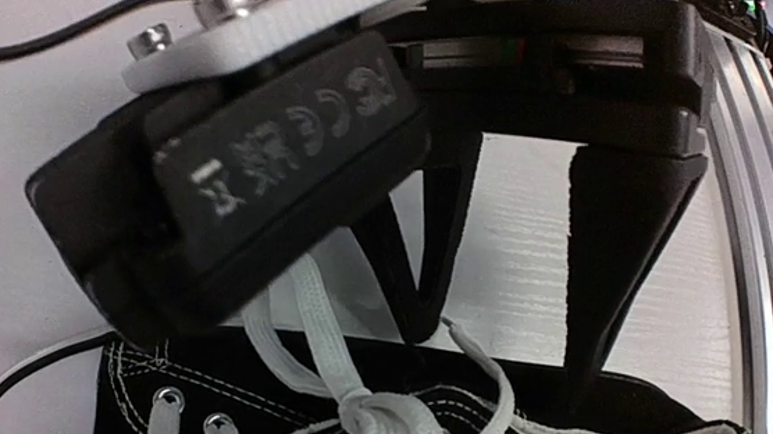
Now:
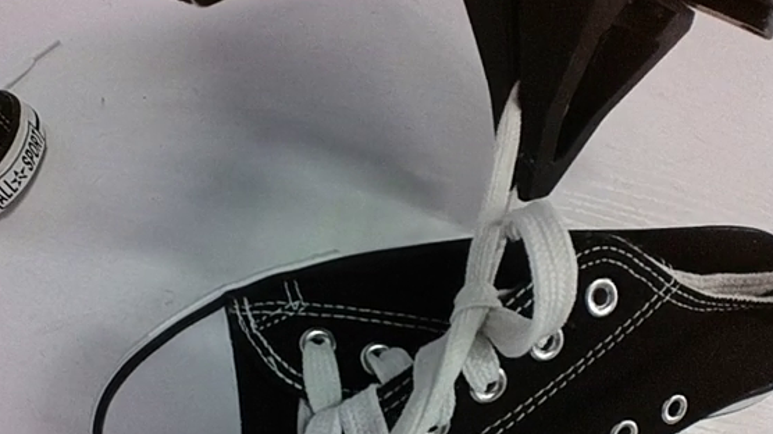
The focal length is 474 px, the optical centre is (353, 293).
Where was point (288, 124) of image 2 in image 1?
hidden
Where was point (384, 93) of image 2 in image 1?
hidden
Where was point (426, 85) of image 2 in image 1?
hidden
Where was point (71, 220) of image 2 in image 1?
out of view
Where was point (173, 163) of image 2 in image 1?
[61, 278]
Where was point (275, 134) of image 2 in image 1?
hidden
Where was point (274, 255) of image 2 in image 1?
hidden
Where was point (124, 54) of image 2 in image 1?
[11, 154]
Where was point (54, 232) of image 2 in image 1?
out of view
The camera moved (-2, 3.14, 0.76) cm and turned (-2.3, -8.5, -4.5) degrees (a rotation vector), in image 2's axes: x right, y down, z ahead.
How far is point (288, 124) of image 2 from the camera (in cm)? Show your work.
Same point in image 1: hidden, so can't triangulate
Estimated depth ≈ 18.1 cm
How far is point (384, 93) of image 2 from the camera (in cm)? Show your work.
Same point in image 1: hidden, so can't triangulate
Estimated depth ≈ 18.3 cm
